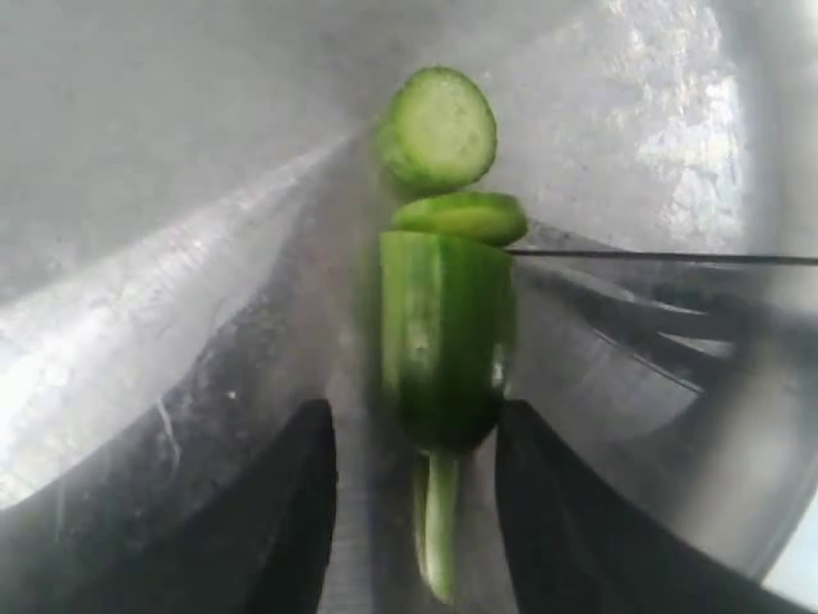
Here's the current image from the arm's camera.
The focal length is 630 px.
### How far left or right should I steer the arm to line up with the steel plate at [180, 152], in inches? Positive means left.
+1.8

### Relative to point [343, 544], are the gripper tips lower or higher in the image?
higher

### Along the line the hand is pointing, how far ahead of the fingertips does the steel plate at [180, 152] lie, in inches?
1.0

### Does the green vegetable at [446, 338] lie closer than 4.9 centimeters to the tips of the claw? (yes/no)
yes

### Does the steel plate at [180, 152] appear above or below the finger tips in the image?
above

